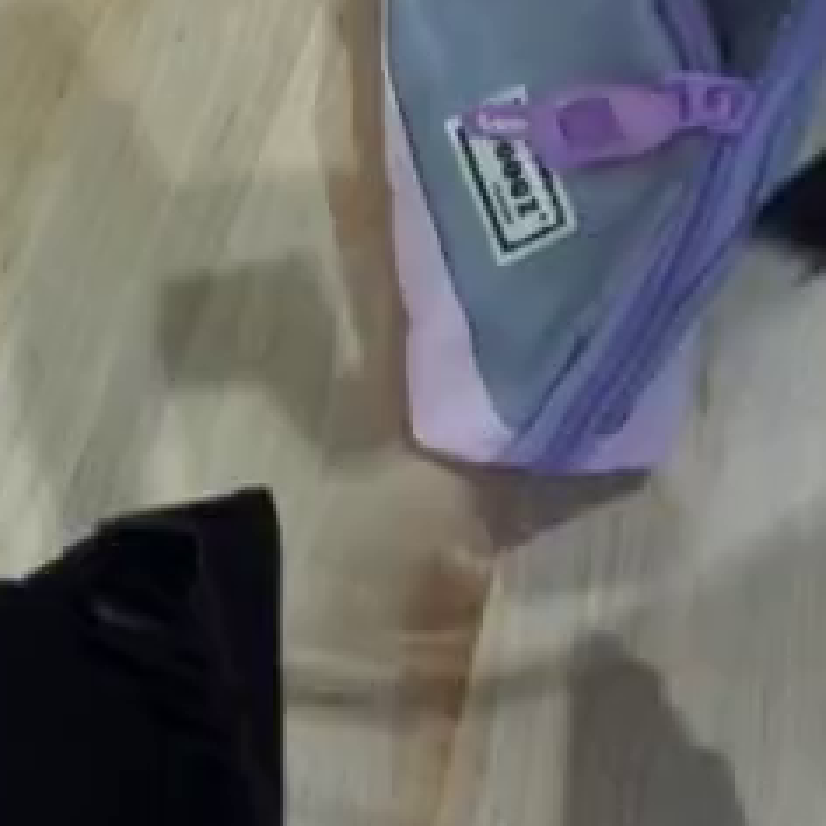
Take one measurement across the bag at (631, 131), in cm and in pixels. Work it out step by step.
Physical span ~ 10.0 cm
Edge pixels: (390, 131), (803, 131)
Apparent span = 803 - 390 = 413 px
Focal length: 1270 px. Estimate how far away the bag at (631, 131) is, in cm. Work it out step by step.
Depth = focal length * physical span / apparent span = 1270 * 10.0 / 413 = 30.8 cm
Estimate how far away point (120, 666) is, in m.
0.135
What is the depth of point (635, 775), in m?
0.301
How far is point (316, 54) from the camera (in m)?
0.370
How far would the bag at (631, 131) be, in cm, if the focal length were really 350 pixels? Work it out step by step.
Depth = focal length * physical span / apparent span = 350 * 10.0 / 413 = 8.5 cm
